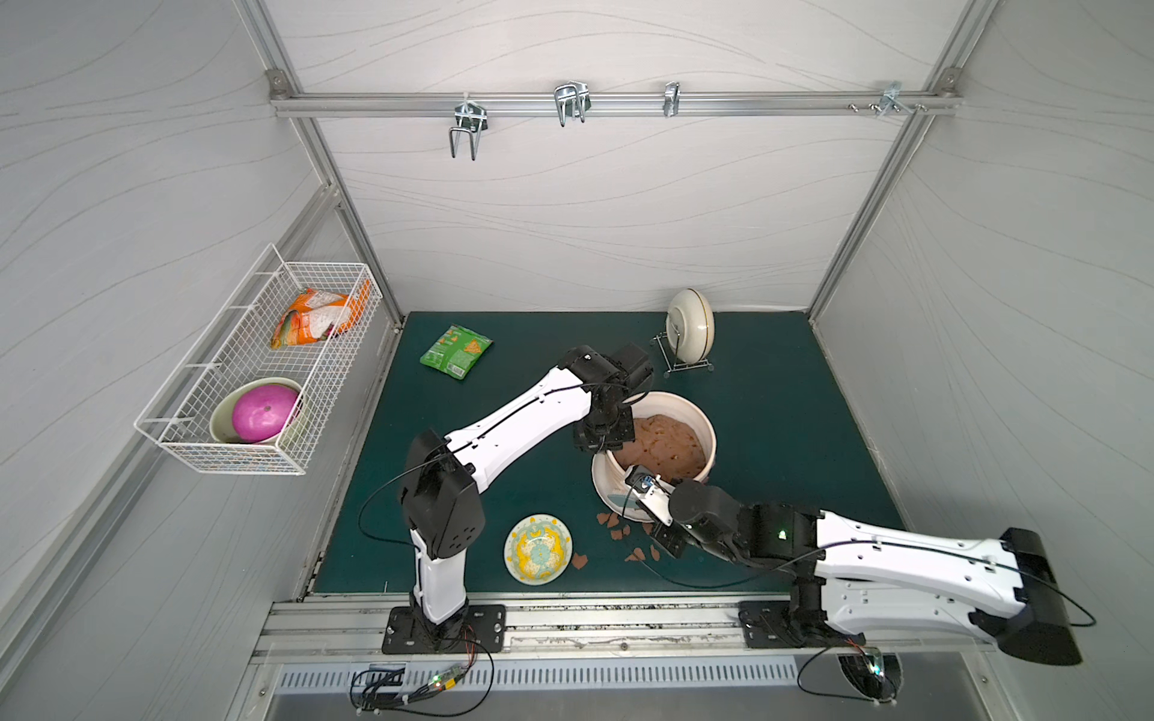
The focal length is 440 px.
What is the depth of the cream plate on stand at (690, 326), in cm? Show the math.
Edge pixels: (690, 288), (690, 365)
Actual size ≈ 17.7 cm
Apparent size = 365 − 288 = 77 px
Distance from the camera = focal length × actual size ÷ apparent size = 440 × 17.7 ÷ 77 = 101.1 cm
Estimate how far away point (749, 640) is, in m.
0.738
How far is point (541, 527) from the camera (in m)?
0.833
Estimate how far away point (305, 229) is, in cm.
83.0
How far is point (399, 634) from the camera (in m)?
0.739
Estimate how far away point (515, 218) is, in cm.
104.3
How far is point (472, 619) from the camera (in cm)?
75.4
